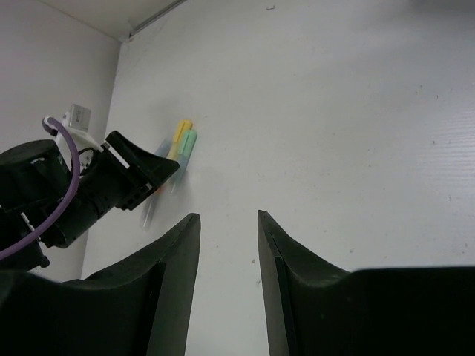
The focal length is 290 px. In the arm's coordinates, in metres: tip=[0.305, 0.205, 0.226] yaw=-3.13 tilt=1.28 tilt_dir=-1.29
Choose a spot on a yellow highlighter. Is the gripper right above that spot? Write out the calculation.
Yellow highlighter: at (185, 125)
Going straight down, the gripper lands at: (367, 243)
Error right in the picture ≈ -0.268 m
Error up in the picture ≈ 0.216 m
Picture right, in the arm's axes = (cos(yaw), sin(yaw)) = (cos(-3.13), sin(-3.13)) = (-1.000, -0.012)
Picture up, in the arm's axes = (-sin(yaw), cos(yaw)) = (0.012, -1.000)
Move = error right · picture right + error up · picture up = -0.268 · (-1.000, -0.012) + 0.216 · (0.012, -1.000) = (0.271, -0.213) m
Goal = tip + move = (0.305, 0.205) + (0.271, -0.213) = (0.576, -0.008) m
Distance to move = √(0.271² + (-0.213)²) = 0.345 m
Lined up (within 0.02 m)? 0.345 ≥ 0.02, so no
